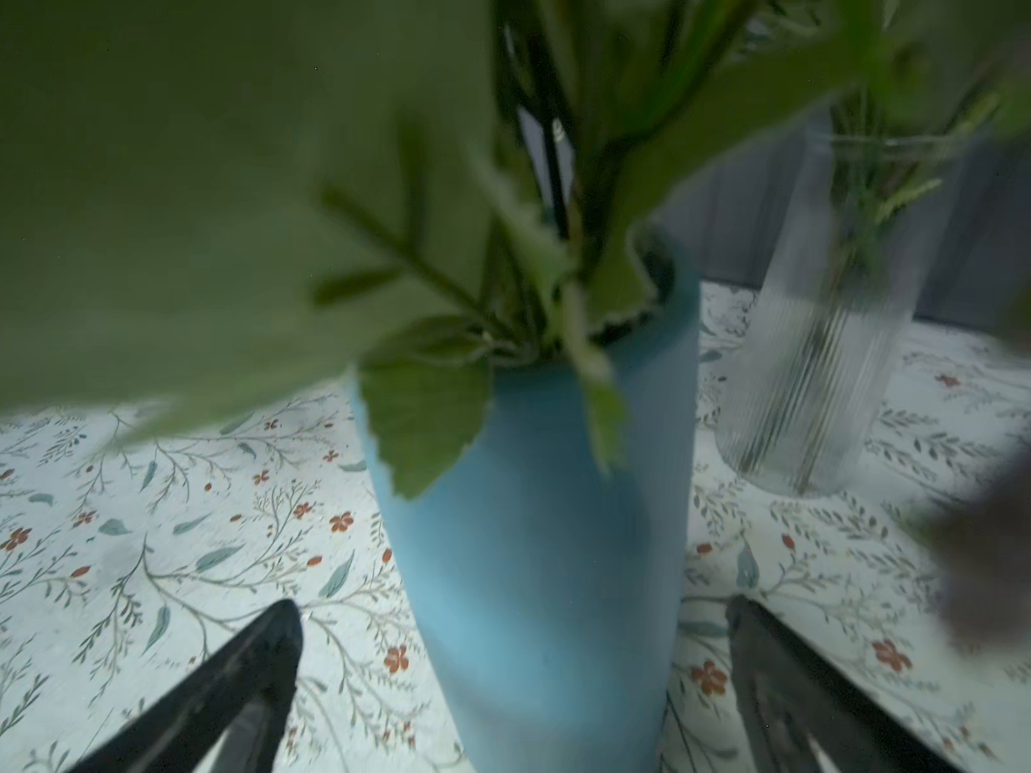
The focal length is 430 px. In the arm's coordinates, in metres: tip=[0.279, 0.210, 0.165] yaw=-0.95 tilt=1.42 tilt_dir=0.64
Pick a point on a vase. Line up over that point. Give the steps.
Vase: pixel (872, 200)
Going straight down, the gripper lands at: (538, 727)
Offset right in the picture ~ 0.163 m
Offset up in the picture ~ 0.160 m
Picture right, in the arm's axes = (cos(yaw), sin(yaw)) = (cos(-0.95), sin(-0.95)) = (0.582, -0.813)
Picture up, in the arm's axes = (-sin(yaw), cos(yaw)) = (0.813, 0.582)
Move = offset right * picture right + offset up * picture up = 0.163 * (0.582, -0.813) + 0.160 * (0.813, 0.582) = (0.225, -0.039) m
Goal = tip + move = (0.279, 0.210) + (0.225, -0.039) = (0.504, 0.171) m
Length of the move = sqrt(0.225**2 + (-0.039)**2) = 0.228 m
Already lined up (within 0.02 m)? 0.228 >= 0.02, so no
